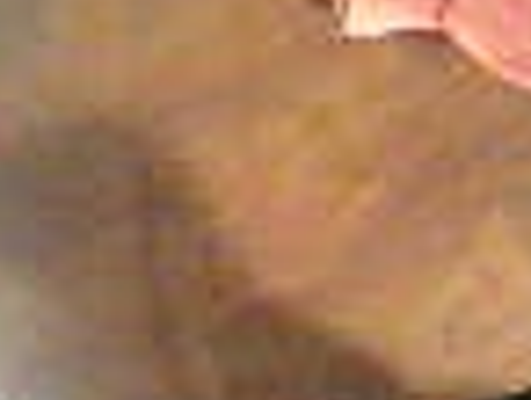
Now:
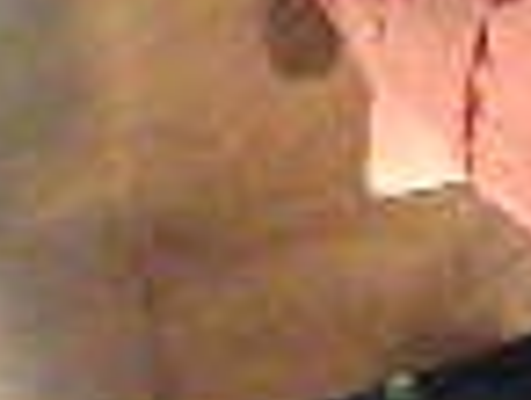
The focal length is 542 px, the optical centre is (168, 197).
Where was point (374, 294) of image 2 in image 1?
[369, 354]
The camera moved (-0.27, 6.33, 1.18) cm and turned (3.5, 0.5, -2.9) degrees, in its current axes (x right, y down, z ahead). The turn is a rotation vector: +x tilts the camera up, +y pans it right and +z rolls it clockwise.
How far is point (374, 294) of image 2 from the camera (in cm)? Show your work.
Match in image 1: (369, 354)
Lens distortion: too large to triangulate
Depth by eye ≈ 28.4 cm
